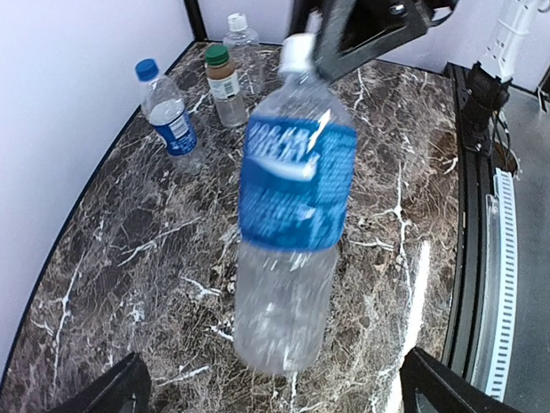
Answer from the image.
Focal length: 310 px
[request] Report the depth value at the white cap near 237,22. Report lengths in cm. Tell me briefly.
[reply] Maybe 48.5 centimeters.
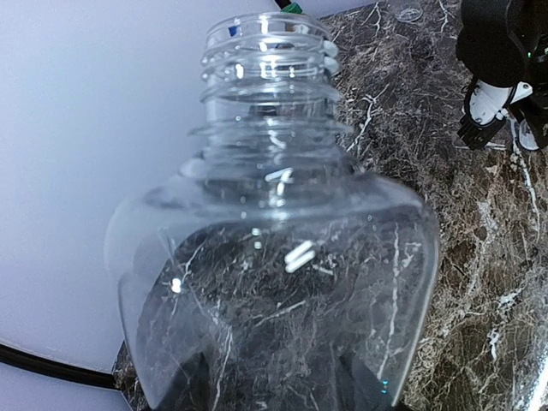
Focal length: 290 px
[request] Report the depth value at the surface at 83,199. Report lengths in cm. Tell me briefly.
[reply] Maybe 52.0 centimeters.
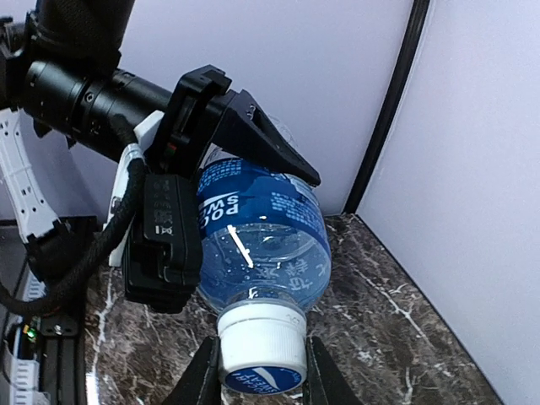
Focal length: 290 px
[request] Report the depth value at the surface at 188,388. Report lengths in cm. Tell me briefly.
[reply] Maybe 6.1 centimeters.
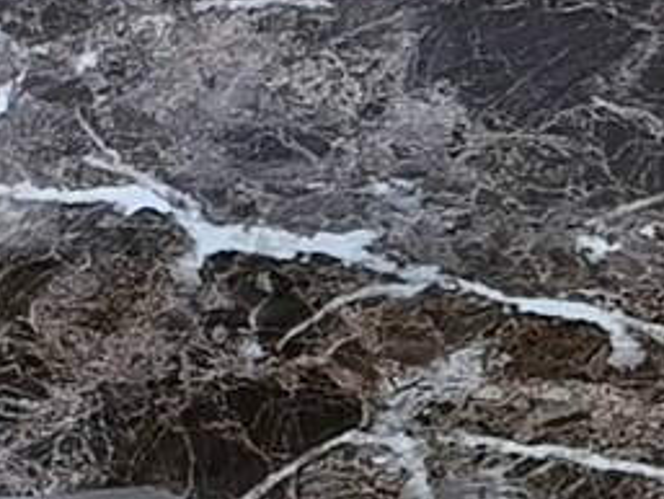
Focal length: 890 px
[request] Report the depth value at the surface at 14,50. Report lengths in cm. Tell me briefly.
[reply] Maybe 30.1 centimeters.
